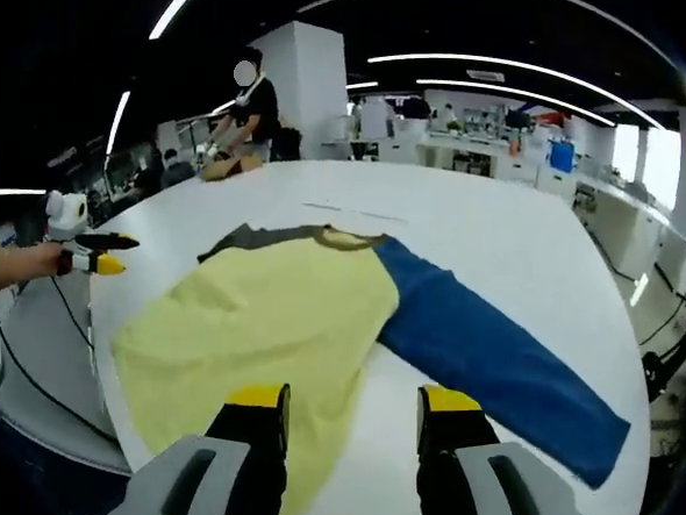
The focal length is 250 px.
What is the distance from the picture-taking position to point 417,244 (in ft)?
1.32

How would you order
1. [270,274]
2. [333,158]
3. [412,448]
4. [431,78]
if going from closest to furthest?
[412,448]
[270,274]
[333,158]
[431,78]

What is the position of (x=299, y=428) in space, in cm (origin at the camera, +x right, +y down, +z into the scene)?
(-3.6, 13.5, 16.0)

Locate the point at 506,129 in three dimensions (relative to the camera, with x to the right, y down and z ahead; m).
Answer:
(3.723, -3.035, 4.229)

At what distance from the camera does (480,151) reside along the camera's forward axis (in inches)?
74.73

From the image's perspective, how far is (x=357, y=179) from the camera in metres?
0.81

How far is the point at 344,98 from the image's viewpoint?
295.3 cm

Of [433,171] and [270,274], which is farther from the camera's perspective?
[433,171]

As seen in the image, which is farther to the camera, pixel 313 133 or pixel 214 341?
pixel 313 133

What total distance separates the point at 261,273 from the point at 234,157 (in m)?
1.22

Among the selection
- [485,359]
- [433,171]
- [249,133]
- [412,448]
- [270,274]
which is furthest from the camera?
[249,133]

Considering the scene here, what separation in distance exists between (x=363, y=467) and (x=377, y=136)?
103.33 inches

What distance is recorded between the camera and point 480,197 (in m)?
0.63

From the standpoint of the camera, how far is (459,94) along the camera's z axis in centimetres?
486.7

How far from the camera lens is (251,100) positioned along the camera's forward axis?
50.55 inches

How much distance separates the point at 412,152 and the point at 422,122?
0.39 m

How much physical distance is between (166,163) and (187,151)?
118.41 inches

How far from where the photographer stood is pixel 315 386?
0.20 meters

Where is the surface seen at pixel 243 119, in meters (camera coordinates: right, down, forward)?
(-0.649, -0.915, 1.343)

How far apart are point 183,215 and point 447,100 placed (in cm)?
681.5

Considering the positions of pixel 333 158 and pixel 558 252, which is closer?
pixel 558 252

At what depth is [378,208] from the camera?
556 millimetres

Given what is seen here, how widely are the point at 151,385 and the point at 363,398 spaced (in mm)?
231
